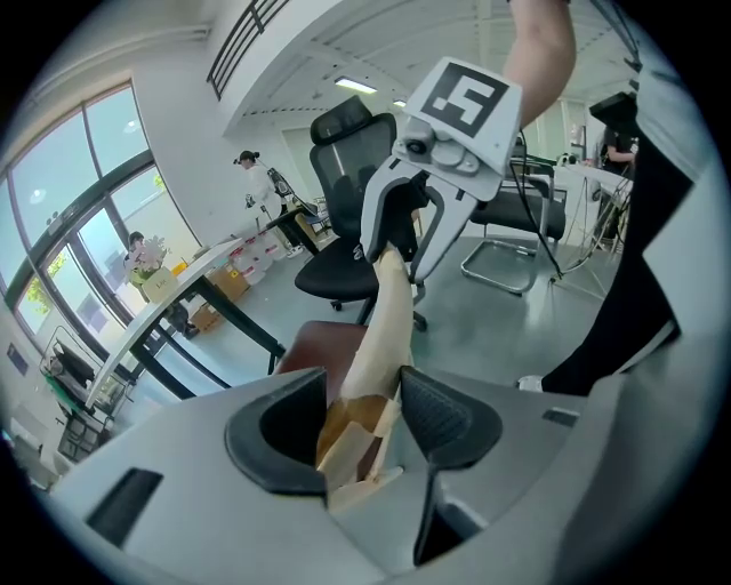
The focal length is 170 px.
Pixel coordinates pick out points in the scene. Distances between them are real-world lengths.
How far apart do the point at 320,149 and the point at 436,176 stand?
982mm

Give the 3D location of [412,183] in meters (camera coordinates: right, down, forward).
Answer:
(0.051, -0.105, 0.151)

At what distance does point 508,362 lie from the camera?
0.573 metres

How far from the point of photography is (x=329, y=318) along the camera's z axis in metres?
1.172

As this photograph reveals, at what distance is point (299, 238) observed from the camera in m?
0.854

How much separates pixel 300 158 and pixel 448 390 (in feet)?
14.270

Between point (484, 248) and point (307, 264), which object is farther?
point (484, 248)

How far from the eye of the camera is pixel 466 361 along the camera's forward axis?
659 millimetres

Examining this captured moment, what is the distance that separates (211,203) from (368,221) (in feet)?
10.404

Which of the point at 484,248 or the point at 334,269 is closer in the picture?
the point at 334,269

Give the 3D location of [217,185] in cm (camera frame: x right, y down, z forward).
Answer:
(-225.1, -162.2, 196.6)

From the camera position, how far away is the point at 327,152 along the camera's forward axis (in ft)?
2.553

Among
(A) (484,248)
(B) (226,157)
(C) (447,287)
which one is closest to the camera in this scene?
(C) (447,287)

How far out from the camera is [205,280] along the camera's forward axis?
475 millimetres

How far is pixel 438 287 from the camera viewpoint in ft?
3.407

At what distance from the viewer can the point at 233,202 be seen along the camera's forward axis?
2226 mm

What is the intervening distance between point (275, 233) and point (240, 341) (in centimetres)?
175.7
